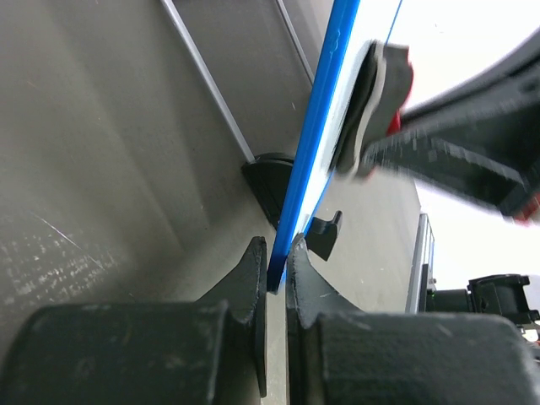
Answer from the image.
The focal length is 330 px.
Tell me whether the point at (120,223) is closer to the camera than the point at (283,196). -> yes
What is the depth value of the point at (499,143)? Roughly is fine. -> It's roughly 17 cm from the lens.
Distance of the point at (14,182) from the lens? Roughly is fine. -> Maybe 9 cm.
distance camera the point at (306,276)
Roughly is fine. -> It's about 10 cm away.
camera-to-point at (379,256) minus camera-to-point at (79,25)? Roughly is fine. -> by 28 cm
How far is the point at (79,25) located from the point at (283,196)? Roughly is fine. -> Looks like 12 cm.
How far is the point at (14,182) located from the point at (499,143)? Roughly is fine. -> My estimate is 21 cm.
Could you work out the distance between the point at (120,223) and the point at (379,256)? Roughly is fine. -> About 34 cm apart.
